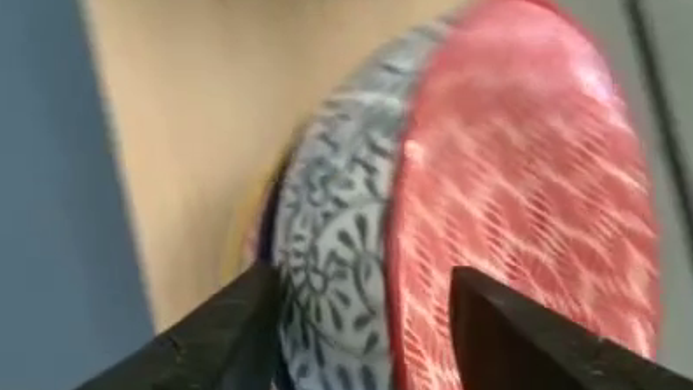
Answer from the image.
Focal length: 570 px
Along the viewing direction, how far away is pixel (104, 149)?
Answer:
Roughly 31.9 cm from the viewpoint.
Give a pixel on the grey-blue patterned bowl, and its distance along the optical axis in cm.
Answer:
(333, 277), 10.0 cm
